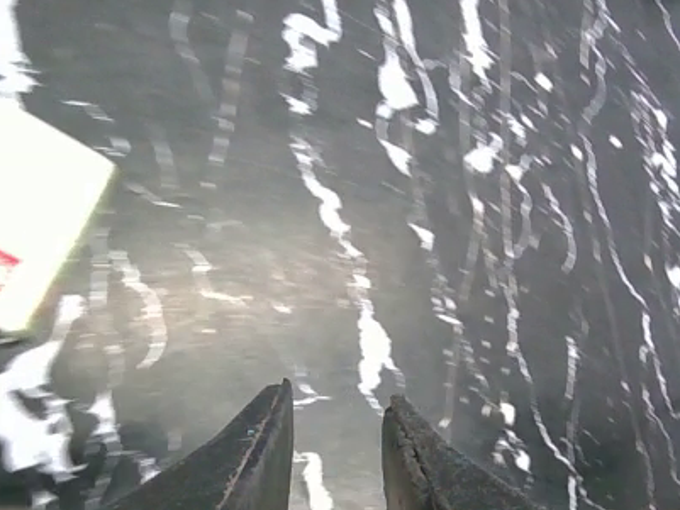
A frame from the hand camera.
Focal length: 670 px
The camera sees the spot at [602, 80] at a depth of 13.1 in.
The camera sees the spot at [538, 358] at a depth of 11.4 in.
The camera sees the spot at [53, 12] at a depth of 9.1 in.
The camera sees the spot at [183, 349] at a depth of 9.0 in.
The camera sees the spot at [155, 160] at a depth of 9.3 in.
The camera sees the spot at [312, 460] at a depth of 9.4 in.
